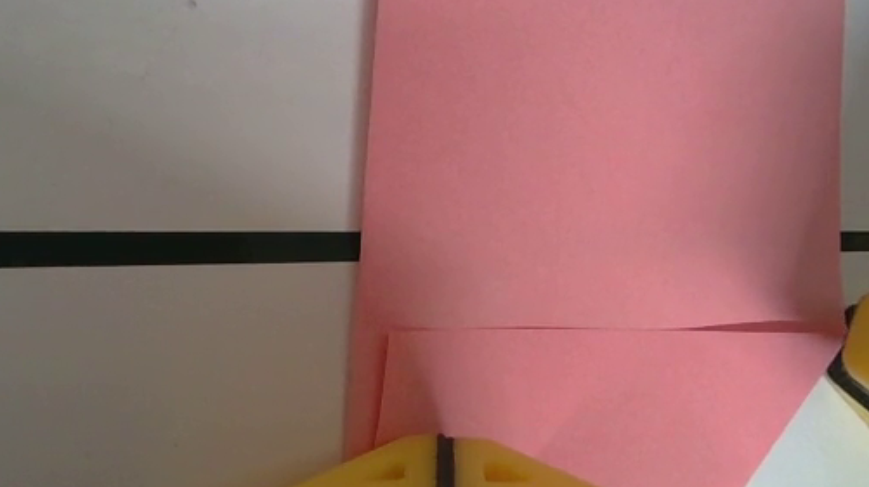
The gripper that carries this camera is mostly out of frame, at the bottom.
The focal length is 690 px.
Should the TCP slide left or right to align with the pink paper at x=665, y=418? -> From what I can see, right.
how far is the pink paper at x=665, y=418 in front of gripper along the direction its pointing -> Looks like 18 mm.
